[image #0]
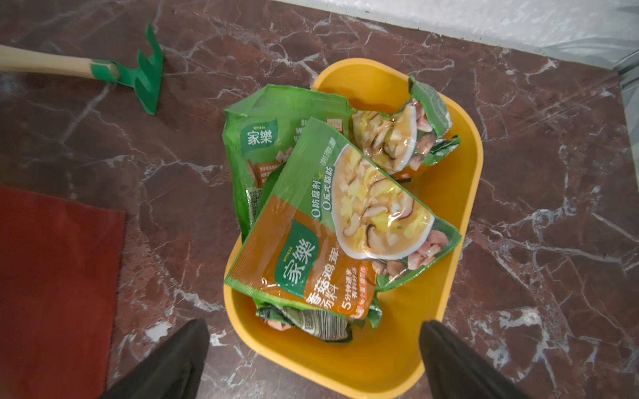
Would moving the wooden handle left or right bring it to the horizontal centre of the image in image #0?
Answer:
right
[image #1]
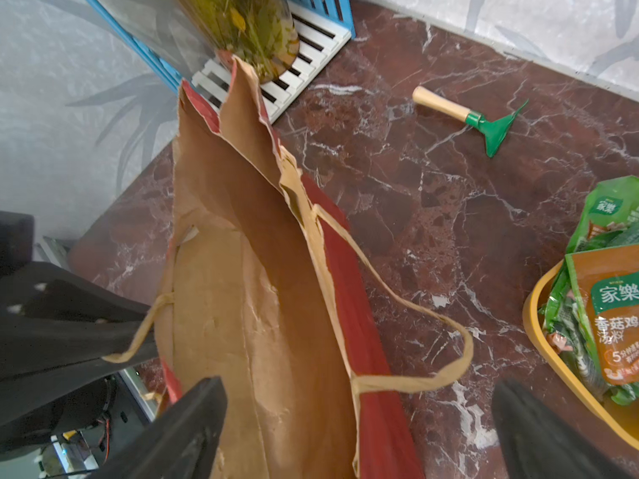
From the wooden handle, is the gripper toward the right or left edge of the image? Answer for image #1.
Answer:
left
